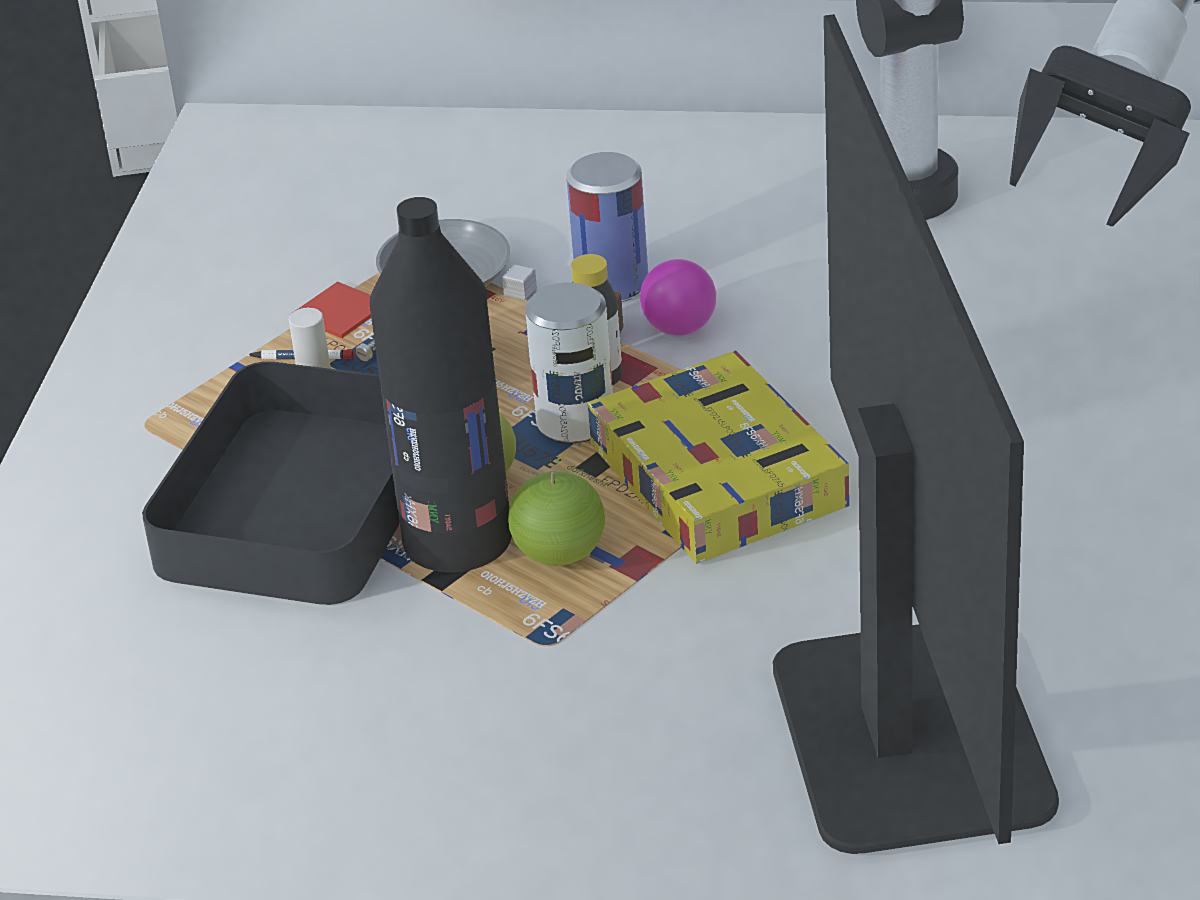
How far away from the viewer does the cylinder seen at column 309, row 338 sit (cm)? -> 239
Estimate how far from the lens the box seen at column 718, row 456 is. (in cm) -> 223
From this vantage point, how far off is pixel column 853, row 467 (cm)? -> 228
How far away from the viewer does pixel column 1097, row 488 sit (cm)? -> 224
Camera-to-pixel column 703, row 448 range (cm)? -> 224
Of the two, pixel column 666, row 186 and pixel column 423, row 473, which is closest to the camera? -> pixel column 423, row 473
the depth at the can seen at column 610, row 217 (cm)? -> 243
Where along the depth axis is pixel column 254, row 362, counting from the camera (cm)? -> 245
